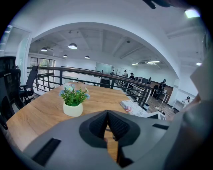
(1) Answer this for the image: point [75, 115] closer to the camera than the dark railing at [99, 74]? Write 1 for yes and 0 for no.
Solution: 1
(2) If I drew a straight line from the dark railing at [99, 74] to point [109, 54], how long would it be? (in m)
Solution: 5.096 meters.
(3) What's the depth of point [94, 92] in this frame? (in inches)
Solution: 25.2 inches.
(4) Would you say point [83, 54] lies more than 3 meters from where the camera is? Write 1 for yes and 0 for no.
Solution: 1
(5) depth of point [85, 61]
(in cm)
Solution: 509.3 centimeters.
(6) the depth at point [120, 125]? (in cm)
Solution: 6.2 centimeters.
